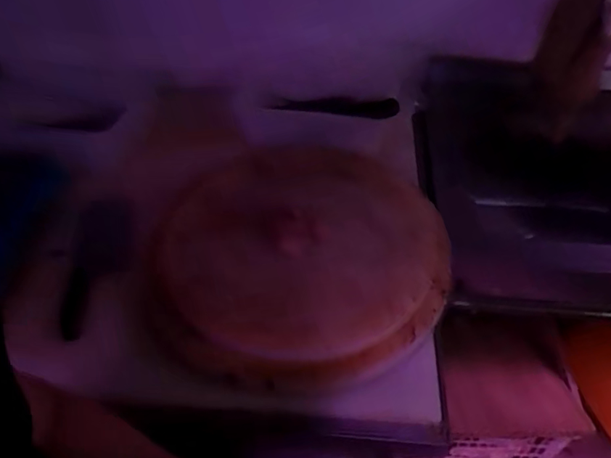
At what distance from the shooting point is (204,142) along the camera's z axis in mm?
1075

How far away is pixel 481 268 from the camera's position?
965 mm

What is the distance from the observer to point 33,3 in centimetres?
121.0

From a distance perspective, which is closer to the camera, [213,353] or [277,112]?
[213,353]

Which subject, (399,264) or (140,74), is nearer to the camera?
(399,264)

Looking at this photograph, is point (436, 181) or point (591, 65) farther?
point (436, 181)

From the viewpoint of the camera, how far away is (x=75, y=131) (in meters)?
0.975

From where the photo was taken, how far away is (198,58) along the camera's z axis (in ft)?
4.252

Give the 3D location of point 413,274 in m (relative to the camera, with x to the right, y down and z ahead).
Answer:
(0.153, 0.065, 0.735)

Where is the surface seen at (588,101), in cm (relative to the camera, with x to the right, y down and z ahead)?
(59.8, -26.9, 109.6)

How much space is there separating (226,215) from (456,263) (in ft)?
1.428

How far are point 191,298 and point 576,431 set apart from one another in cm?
96.4

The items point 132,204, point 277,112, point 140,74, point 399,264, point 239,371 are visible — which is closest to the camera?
point 239,371

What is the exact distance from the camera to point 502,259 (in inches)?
37.24

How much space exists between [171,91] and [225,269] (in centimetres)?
56.4

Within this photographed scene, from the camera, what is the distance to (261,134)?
104.4 centimetres

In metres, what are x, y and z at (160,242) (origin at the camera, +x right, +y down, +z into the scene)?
(-0.237, 0.022, 0.849)

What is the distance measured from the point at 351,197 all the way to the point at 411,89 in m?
0.425

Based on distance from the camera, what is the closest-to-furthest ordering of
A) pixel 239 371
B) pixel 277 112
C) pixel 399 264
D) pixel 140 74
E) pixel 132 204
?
pixel 239 371 < pixel 399 264 < pixel 132 204 < pixel 277 112 < pixel 140 74

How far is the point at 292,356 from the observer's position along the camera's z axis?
681 millimetres

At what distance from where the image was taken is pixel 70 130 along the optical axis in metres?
0.977

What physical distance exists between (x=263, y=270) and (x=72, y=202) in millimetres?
368

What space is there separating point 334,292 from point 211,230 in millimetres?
236
